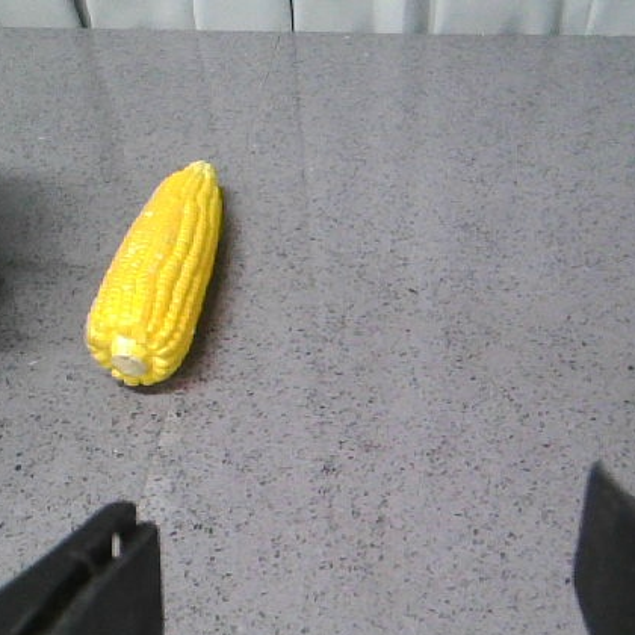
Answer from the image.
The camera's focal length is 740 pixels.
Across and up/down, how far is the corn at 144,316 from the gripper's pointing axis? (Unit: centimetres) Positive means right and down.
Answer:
-10.4, 4.3
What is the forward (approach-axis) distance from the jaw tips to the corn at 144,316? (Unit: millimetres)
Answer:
244
